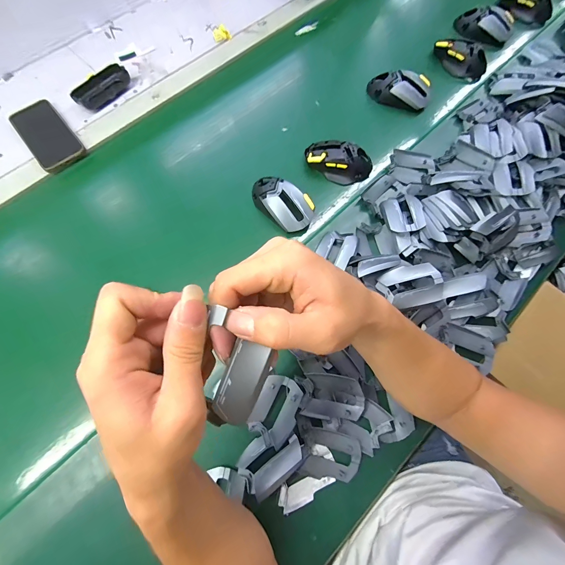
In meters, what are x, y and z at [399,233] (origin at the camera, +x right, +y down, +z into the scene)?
(0.177, -0.073, 0.448)

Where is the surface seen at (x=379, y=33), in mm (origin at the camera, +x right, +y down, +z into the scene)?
(349, -891, 1059)

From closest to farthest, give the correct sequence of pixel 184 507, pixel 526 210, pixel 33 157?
pixel 184 507 → pixel 526 210 → pixel 33 157

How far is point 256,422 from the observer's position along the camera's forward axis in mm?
371

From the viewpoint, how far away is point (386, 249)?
458mm

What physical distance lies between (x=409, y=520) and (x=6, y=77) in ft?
3.368

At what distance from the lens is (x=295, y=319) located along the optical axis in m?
0.166

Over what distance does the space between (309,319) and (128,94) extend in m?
0.635

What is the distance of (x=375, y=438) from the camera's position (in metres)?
0.372

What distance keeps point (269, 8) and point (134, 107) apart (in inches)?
15.24

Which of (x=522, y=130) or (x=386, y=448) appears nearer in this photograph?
(x=386, y=448)

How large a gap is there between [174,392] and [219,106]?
534mm

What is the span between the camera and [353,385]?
368mm

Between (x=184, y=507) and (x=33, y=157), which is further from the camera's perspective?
(x=33, y=157)

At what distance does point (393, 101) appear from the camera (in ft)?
1.861

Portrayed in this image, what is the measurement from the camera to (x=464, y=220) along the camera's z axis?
1.430 ft

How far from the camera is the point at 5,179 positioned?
504 mm

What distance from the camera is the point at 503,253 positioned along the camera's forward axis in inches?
17.88

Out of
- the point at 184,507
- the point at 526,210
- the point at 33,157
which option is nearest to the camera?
the point at 184,507

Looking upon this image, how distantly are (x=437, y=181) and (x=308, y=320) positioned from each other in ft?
1.328

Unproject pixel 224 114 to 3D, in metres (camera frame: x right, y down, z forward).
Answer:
(-0.106, -0.307, 0.538)

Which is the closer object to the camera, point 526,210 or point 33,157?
point 526,210

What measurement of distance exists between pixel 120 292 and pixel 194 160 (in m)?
0.489
